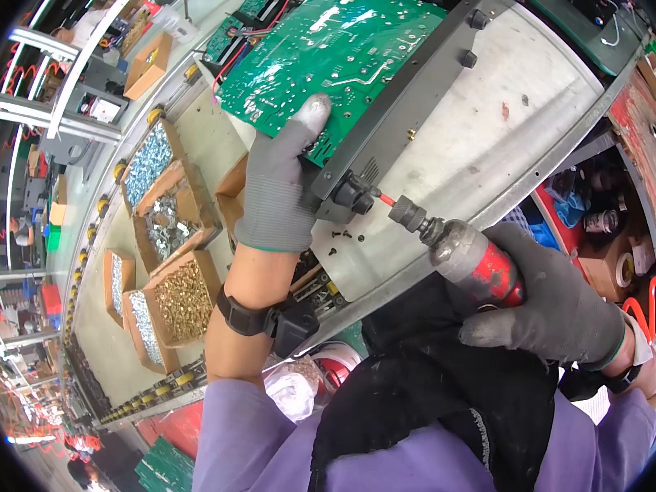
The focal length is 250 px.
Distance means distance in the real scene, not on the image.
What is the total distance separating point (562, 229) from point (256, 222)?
905 millimetres

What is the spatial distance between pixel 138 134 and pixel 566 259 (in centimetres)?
79.2

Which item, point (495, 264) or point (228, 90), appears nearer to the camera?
point (495, 264)

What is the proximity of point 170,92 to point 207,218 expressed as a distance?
1.199ft

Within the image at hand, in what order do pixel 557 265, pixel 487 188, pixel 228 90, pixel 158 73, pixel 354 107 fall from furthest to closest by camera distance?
pixel 158 73 → pixel 487 188 → pixel 228 90 → pixel 354 107 → pixel 557 265

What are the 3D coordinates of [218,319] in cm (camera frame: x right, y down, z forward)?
(-11.4, 7.7, 23.6)

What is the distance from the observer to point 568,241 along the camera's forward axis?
550mm

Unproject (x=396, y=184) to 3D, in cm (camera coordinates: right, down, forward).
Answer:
(7.7, -7.0, 27.4)

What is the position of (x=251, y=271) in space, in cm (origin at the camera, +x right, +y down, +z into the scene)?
(-6.4, 2.1, 20.2)

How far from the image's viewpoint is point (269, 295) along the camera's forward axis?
222 mm

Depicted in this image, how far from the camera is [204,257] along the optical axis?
43.1 cm

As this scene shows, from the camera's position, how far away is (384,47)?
16.9 cm

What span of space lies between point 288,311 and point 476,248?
158mm

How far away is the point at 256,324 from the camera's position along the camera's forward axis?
22.6 centimetres

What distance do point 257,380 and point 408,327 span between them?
208mm

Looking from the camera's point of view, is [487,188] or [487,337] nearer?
[487,337]

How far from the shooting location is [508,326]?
4.64 inches

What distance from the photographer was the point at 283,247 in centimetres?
20.1

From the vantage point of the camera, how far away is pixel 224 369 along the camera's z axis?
0.782 ft

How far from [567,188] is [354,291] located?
0.845 metres

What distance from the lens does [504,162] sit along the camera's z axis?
23.8cm

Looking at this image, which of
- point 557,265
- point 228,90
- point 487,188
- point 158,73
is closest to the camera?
point 557,265

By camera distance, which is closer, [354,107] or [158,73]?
[354,107]
